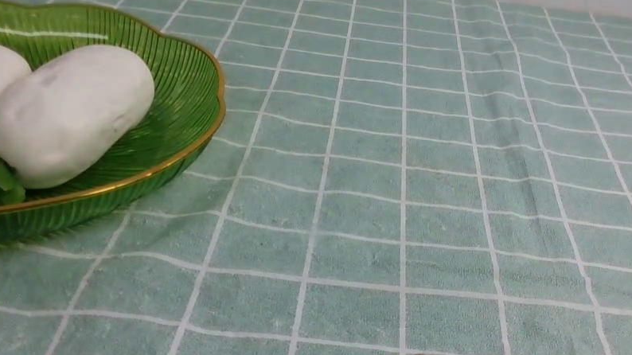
Query: The point at [82, 146] is it farther from camera than the point at [321, 91]?
Result: No.
Query: Find the depth of the point at [513, 339].
Result: ~32.4 cm.
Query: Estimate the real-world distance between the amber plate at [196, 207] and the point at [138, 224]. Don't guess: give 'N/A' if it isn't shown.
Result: N/A
Query: Estimate how far from the lens the green plate at [181, 83] is. Don't guess: give 'N/A' if it isn't shown.
Result: ~46.0 cm.
